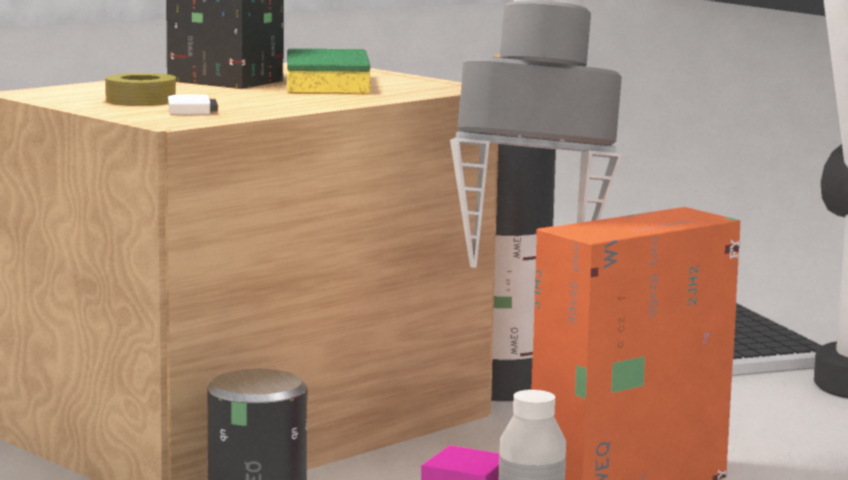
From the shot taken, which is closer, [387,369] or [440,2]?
[387,369]

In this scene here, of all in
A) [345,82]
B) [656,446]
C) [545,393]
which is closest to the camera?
[545,393]

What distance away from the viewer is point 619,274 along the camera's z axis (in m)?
1.45

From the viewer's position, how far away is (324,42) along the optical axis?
14.452 feet

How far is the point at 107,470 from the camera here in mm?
1518

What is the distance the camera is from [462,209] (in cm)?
152.4

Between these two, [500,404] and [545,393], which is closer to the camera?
[545,393]

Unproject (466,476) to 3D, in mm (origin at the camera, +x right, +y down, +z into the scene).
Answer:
(31, 174, 1415)

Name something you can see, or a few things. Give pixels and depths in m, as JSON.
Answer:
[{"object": "bottle", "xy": [532, 440], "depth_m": 1.392}, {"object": "box", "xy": [639, 342], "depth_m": 1.476}]

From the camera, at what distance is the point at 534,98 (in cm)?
150.1

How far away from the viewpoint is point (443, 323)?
5.423ft

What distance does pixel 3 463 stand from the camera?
156.9 centimetres

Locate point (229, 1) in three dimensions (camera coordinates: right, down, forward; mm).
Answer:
(-163, -200, 1616)

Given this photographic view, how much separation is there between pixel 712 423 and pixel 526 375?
0.26 meters

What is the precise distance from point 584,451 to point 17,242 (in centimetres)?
49.1

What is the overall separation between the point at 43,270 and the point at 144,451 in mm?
178

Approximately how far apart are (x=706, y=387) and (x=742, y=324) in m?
0.46

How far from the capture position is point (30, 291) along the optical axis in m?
1.56
